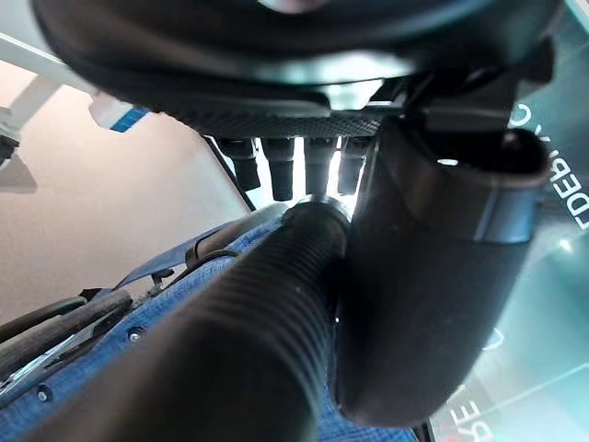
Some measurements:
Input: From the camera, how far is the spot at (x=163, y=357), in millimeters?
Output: The camera is 46 mm from the spot at (x=163, y=357).
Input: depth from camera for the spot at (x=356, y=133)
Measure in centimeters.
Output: 8.0 cm, roughly.
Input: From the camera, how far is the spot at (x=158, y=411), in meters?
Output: I'd say 0.039 m.
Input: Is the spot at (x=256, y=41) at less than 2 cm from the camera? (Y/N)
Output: N.
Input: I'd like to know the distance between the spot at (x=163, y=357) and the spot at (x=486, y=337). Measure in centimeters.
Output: Estimated: 6.5 cm.
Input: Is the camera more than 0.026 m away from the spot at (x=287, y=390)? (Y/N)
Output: Y.
